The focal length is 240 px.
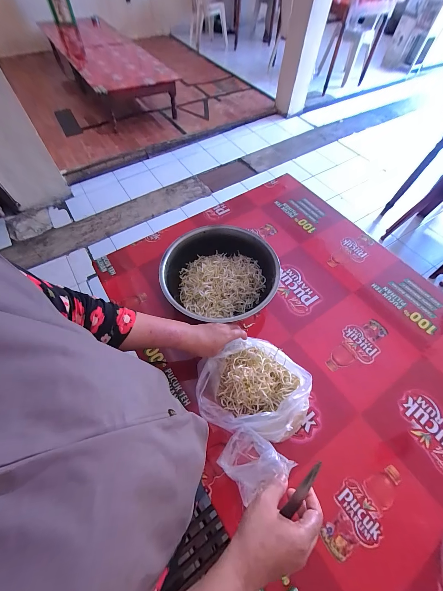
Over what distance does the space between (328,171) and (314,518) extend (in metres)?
2.348

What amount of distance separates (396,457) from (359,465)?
8.1 centimetres

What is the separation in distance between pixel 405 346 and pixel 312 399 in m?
0.287

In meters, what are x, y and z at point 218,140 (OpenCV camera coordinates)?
(-0.024, -1.443, 2.256)

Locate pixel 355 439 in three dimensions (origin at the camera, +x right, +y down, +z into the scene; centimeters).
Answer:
(28.4, 30.6, 51.4)

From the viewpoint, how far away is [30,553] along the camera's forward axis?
140mm

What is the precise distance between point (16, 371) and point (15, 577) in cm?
11.3

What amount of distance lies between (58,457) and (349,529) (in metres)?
0.546

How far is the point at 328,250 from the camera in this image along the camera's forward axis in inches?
30.09

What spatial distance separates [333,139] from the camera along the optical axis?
2.274m

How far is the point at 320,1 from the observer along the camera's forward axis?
169.8 centimetres

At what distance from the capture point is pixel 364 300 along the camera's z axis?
688 mm

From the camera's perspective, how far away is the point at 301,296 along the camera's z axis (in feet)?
2.266

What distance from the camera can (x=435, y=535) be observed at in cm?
43.7

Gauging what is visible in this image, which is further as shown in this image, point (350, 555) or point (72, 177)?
point (72, 177)

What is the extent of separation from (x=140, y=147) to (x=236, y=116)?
1.002m

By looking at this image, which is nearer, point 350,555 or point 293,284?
point 350,555

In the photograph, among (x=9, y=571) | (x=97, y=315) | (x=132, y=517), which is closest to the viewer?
(x=9, y=571)

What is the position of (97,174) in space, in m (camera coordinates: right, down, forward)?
(-1.083, -1.057, 2.110)

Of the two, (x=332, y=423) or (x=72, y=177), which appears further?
(x=72, y=177)

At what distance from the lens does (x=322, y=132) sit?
2218mm

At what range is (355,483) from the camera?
47.7cm

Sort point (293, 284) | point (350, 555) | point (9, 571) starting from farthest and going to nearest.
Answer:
point (293, 284), point (350, 555), point (9, 571)
